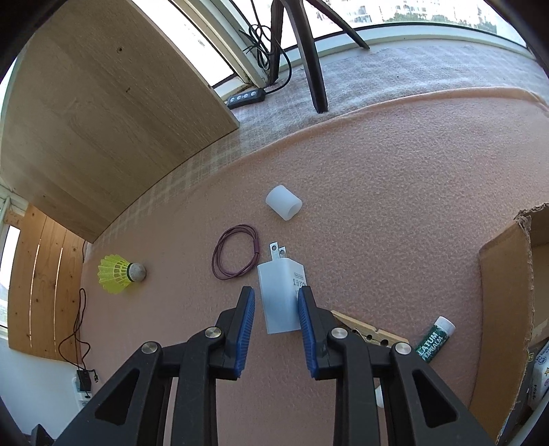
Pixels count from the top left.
Q: In the photo, is the yellow shuttlecock right or left of the white cylinder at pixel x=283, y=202?
A. left
B. right
A: A
Q: Is the yellow shuttlecock on the right-hand or left-hand side of the white AC adapter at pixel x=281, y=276 in this picture?
A. left
B. right
A: A
Q: Does the white cylinder exceed the width that fits between gripper fingers opened to 0.038 metres?
A. Yes
B. No
A: B
Q: would the white AC adapter travel farther from the camera or closer to it on its way to the yellow shuttlecock?
A. farther
B. closer
A: A
